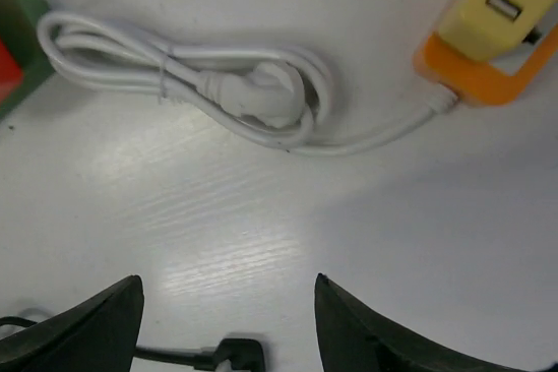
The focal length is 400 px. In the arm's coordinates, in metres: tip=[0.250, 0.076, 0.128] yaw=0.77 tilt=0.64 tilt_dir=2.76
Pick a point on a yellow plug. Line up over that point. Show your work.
Yellow plug: pixel (484, 25)
Where the gripper would land: (288, 213)
Offset right in the image ≈ 0.089 m
Offset up in the image ≈ 0.098 m
Image right, in the arm's axes = (cos(yaw), sin(yaw)) = (cos(0.77), sin(0.77)) = (0.718, 0.696)
Image up, in the arm's axes = (-sin(yaw), cos(yaw)) = (-0.696, 0.718)
Move = offset right × image right + offset up × image up = 0.089 × (0.718, 0.696) + 0.098 × (-0.696, 0.718) = (-0.004, 0.132) m
Goal = tip + move = (0.250, 0.076) + (-0.004, 0.132) = (0.246, 0.208) m
Distance to move = √((-0.004)² + 0.132²) = 0.132 m
Already lined up (within 0.02 m)? 0.132 ≥ 0.02, so no
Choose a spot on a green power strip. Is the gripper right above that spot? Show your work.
Green power strip: pixel (12, 15)
Where the gripper would land: (288, 213)
Offset right in the image ≈ -0.164 m
Offset up in the image ≈ 0.119 m
Image right, in the arm's axes = (cos(yaw), sin(yaw)) = (cos(0.77), sin(0.77)) = (0.718, 0.696)
Image up, in the arm's axes = (-sin(yaw), cos(yaw)) = (-0.696, 0.718)
Move = offset right × image right + offset up × image up = -0.164 × (0.718, 0.696) + 0.119 × (-0.696, 0.718) = (-0.201, -0.029) m
Goal = tip + move = (0.250, 0.076) + (-0.201, -0.029) = (0.049, 0.047) m
Distance to move = √((-0.201)² + (-0.029)²) = 0.203 m
Lined up (within 0.02 m)? 0.203 ≥ 0.02, so no
